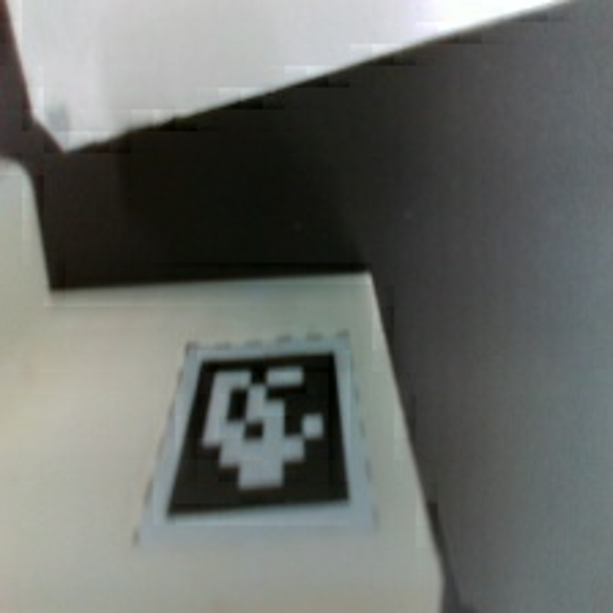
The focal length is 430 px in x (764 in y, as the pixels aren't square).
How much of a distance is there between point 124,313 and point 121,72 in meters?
0.025

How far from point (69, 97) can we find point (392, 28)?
5.4 cm

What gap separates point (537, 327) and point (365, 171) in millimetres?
39

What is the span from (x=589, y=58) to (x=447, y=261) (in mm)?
30

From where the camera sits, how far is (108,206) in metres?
0.077

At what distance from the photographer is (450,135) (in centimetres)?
7.6

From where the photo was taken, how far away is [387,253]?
8.1 centimetres

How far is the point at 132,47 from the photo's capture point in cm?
7.1

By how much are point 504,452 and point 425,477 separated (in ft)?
0.055

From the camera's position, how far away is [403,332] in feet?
0.277

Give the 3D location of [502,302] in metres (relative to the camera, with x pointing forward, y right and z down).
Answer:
(0.084, 0.037, 0.000)

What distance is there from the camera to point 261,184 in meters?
0.077

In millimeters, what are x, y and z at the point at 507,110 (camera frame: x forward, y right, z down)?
(76, 34, -19)

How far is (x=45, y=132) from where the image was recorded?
0.073 m

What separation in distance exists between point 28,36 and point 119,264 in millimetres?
25

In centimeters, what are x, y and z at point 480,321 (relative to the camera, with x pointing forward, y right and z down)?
(8.4, 3.3, 0.2)

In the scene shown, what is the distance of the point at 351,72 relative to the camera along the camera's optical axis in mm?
73

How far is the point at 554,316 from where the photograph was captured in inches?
3.33
